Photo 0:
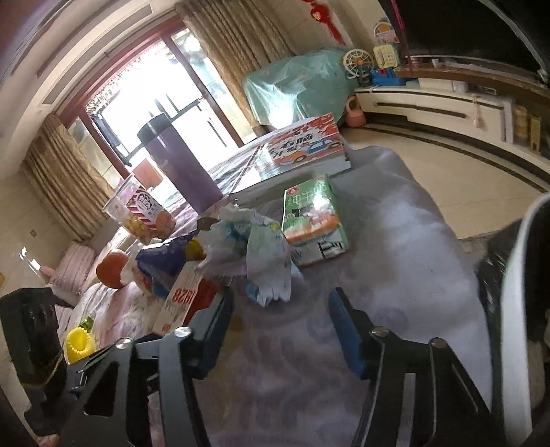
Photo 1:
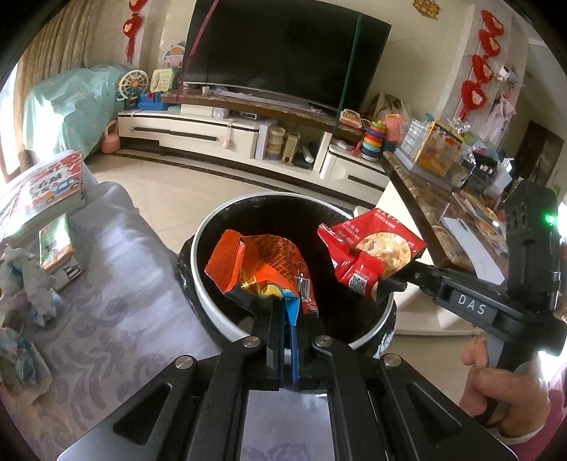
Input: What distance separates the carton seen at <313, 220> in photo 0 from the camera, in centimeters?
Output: Estimated at 15.3 cm.
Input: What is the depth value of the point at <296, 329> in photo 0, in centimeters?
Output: Somewhere near 12.8 cm.
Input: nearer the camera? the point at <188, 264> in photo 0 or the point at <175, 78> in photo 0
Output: The point at <188, 264> in photo 0, it seems.
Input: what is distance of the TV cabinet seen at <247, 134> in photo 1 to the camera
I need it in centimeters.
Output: Around 104.9 cm.
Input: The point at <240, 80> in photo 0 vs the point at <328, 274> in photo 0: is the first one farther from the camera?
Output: Yes.
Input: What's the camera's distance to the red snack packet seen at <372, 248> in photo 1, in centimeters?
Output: Close to 17.8 cm.
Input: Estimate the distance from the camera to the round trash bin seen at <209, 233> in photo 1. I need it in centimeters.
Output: Roughly 20.8 cm from the viewpoint.
